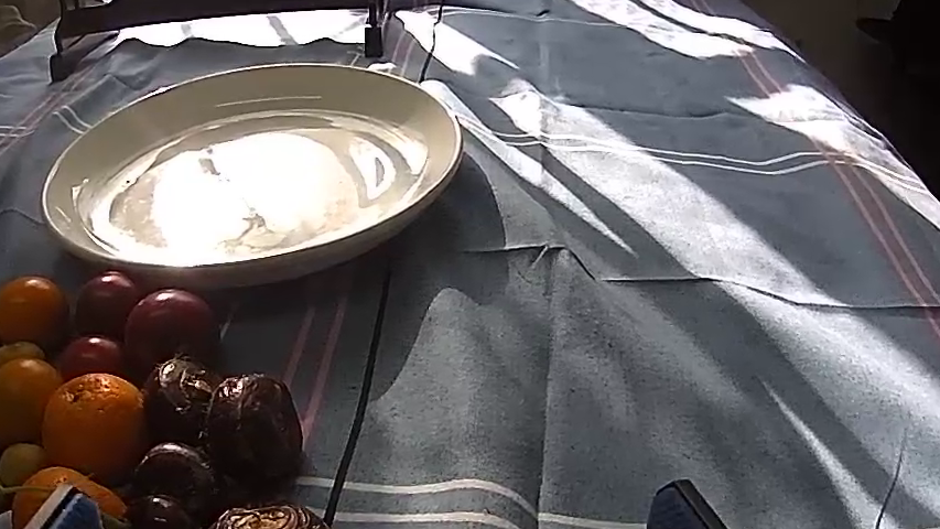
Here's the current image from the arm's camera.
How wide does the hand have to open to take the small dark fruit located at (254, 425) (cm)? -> roughly 3.5 centimetres
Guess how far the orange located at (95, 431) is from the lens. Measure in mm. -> roughly 234 millimetres
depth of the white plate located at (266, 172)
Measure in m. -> roughly 0.425 metres
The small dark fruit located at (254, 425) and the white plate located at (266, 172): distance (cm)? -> roughly 23.4 centimetres
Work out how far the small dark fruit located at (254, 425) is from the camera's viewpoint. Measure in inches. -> roughly 9.0 inches
